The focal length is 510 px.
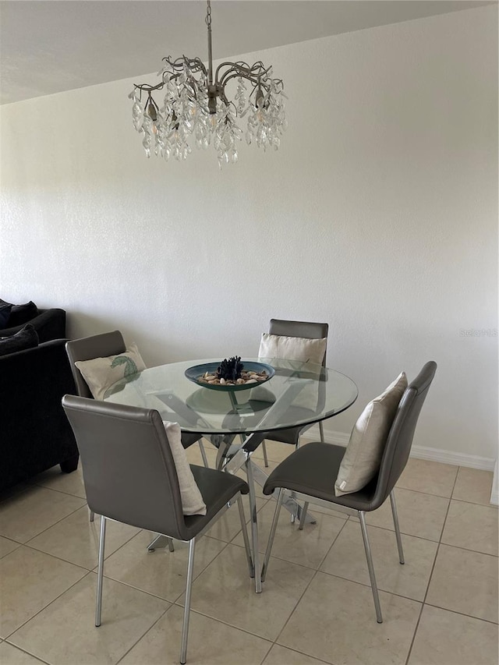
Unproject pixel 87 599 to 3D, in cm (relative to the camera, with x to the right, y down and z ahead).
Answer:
(-66, 109, 206)

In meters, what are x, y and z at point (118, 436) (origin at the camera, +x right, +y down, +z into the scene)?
(-0.43, 0.34, 1.66)

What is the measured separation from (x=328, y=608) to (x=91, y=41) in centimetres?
338

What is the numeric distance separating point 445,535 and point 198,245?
8.20 ft

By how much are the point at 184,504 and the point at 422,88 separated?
2651 mm

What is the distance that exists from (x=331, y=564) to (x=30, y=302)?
3556 mm

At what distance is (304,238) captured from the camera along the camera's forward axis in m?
3.42

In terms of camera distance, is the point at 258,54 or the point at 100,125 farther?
the point at 100,125

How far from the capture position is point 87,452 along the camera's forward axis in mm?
1783

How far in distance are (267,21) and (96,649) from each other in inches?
126

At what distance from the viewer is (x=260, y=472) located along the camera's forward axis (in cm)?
249

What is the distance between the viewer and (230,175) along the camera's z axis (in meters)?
3.59

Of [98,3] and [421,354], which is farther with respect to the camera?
[421,354]

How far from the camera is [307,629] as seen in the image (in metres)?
1.89

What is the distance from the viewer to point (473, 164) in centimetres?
290

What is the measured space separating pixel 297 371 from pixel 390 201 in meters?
1.27

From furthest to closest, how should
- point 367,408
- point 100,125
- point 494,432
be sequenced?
point 100,125 → point 494,432 → point 367,408

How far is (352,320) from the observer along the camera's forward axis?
3373 millimetres

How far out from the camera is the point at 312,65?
3211mm

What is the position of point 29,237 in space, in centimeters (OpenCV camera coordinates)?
(-202, -87, 466)

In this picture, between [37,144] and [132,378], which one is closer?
[132,378]

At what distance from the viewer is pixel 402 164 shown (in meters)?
3.07

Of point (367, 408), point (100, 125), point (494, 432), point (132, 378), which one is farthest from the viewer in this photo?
point (100, 125)
